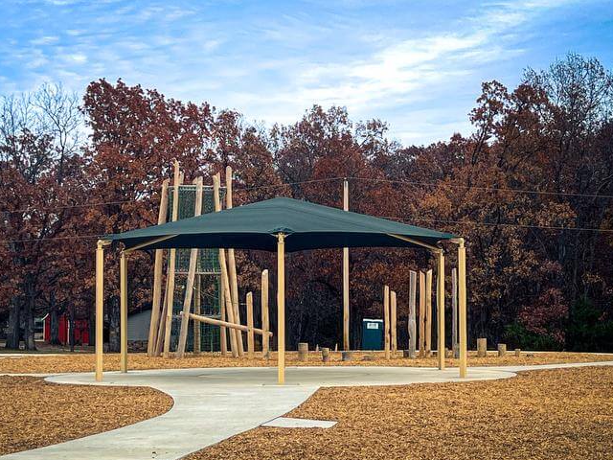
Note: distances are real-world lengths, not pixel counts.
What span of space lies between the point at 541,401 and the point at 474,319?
34.2 meters

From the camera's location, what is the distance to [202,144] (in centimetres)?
4543

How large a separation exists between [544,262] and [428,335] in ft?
54.3

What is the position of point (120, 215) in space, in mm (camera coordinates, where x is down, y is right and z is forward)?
(-652, -8174, 41410)

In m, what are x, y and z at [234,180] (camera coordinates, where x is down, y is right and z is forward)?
(-2.41, -3.54, 46.20)

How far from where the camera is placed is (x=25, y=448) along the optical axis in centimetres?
896

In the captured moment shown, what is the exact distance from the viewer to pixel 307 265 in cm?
4638

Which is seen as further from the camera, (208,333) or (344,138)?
(344,138)

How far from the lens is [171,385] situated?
1592 centimetres

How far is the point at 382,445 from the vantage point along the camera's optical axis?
357 inches

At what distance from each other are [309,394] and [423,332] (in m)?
12.6

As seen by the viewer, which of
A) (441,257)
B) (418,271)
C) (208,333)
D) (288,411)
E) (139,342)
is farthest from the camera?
(139,342)

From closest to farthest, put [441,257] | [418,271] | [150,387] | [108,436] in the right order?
[108,436] < [150,387] < [441,257] < [418,271]

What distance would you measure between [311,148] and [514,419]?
38.5 meters

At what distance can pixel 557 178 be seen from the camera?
42.2 metres

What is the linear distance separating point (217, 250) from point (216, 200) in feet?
6.33

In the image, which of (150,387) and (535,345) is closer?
(150,387)

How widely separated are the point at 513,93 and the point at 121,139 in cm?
1807

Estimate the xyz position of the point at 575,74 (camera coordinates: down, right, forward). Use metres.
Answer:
(-7.14, 12.33, 43.35)

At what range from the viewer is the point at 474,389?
49.5ft

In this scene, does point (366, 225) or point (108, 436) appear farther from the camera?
point (366, 225)

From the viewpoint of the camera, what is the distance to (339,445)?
29.6ft

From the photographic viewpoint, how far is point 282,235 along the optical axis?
51.0ft
